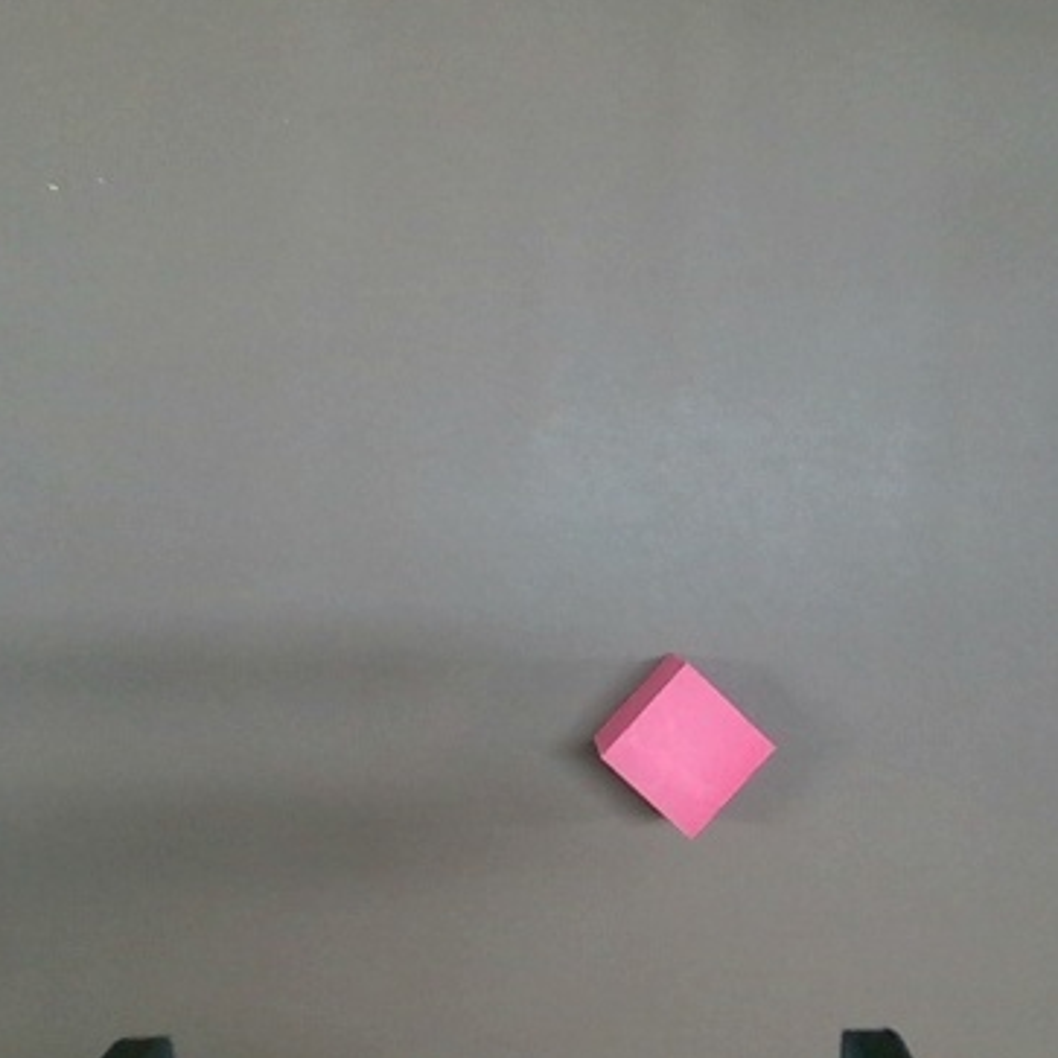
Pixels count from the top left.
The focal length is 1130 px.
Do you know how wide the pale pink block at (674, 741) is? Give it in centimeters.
I'd say 6.7 centimeters.
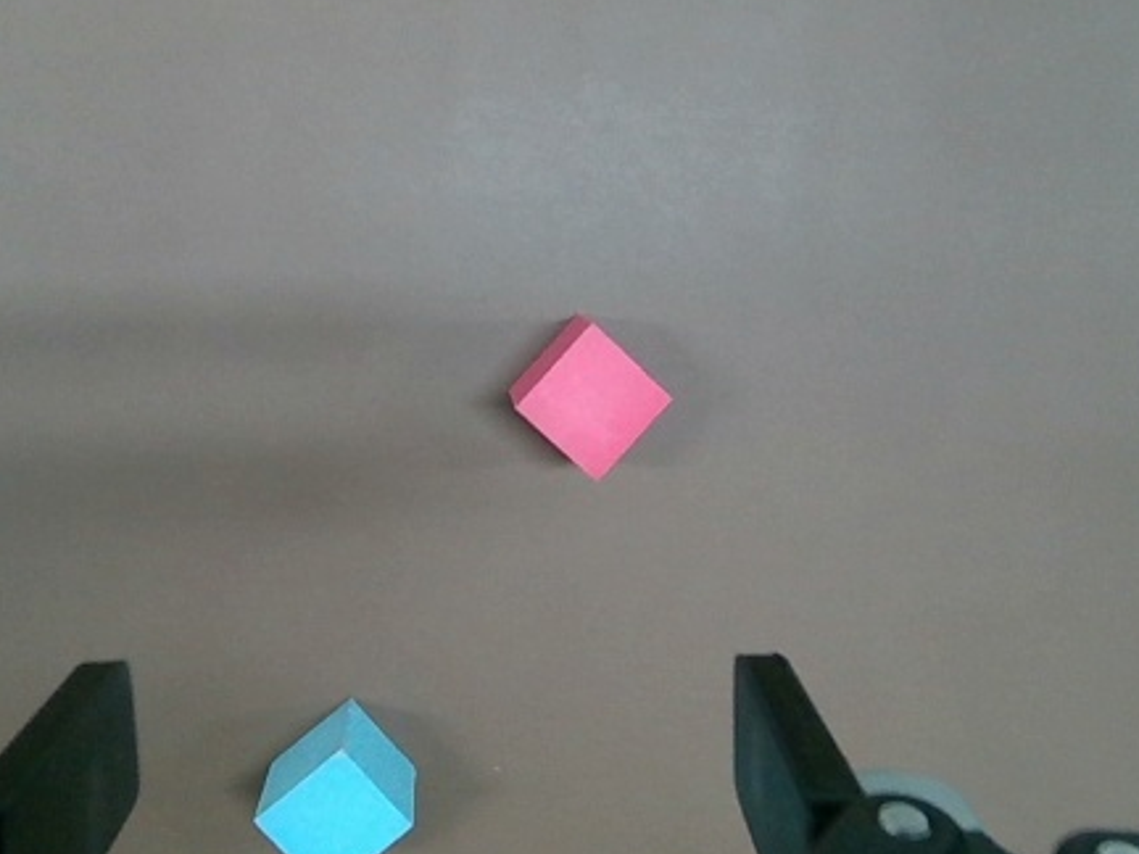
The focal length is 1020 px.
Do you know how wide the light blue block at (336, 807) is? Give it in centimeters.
I'd say 7.9 centimeters.
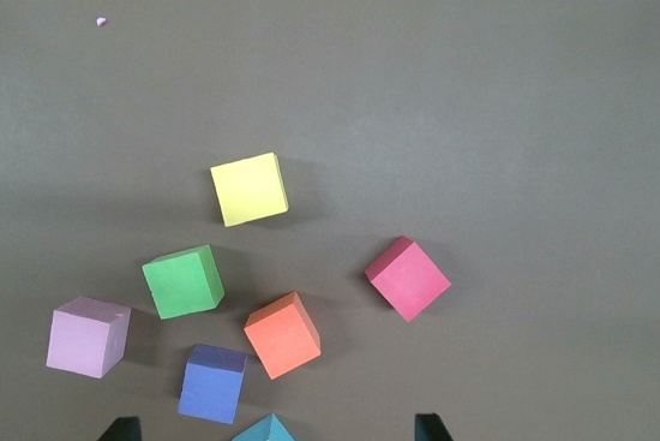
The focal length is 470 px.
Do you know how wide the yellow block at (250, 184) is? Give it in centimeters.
I'd say 6.4 centimeters.
